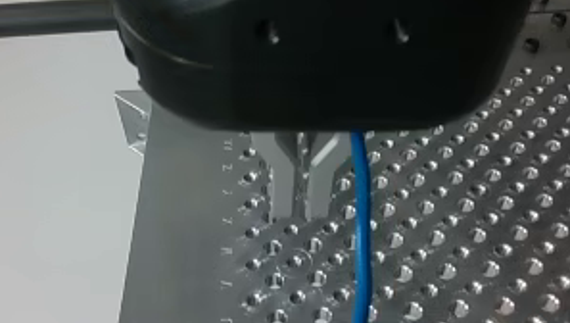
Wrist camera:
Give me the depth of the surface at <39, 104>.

About 42.6 centimetres from the camera.

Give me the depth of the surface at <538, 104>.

About 36.0 centimetres from the camera.

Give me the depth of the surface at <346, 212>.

About 30.3 centimetres from the camera.

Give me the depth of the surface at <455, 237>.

About 28.9 centimetres from the camera.

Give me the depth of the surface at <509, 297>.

About 26.5 centimetres from the camera.

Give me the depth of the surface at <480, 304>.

About 26.2 centimetres from the camera.

